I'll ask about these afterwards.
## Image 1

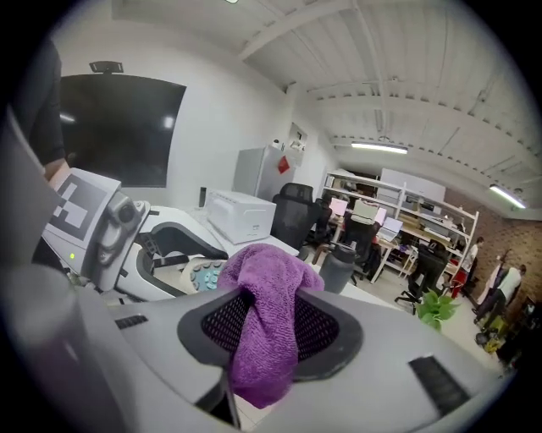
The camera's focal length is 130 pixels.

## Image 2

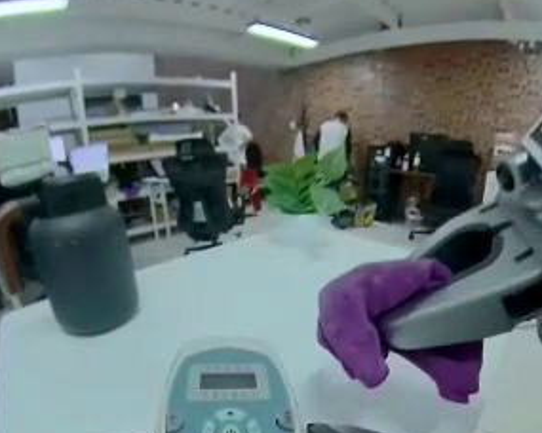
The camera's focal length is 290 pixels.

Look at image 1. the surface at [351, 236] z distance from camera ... 168 centimeters
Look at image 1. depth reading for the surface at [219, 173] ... 140 centimeters
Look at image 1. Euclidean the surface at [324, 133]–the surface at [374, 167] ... 180 centimeters
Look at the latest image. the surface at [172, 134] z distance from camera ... 346 centimeters
